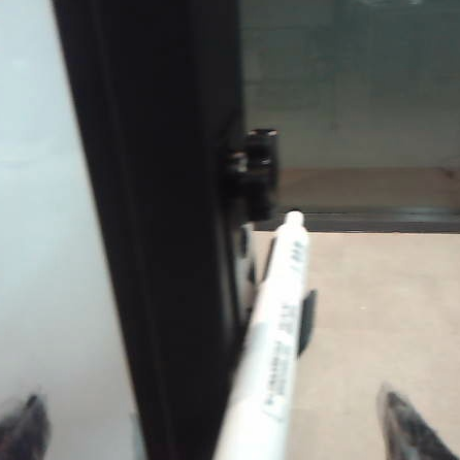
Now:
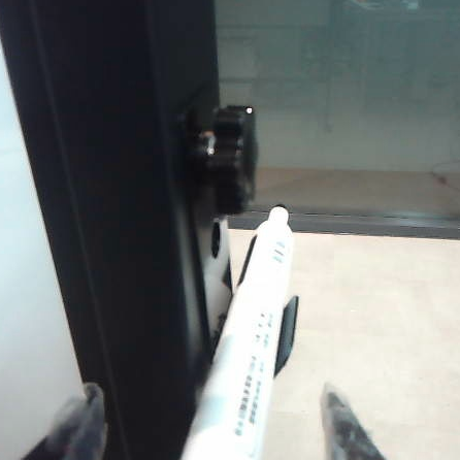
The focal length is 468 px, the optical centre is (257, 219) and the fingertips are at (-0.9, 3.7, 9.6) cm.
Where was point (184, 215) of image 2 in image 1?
[221, 221]
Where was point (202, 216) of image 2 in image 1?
[235, 222]
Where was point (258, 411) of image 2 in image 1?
[285, 385]
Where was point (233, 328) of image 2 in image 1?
[258, 319]
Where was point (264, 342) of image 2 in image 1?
[287, 330]
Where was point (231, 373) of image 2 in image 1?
[259, 357]
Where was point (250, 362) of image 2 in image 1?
[275, 346]
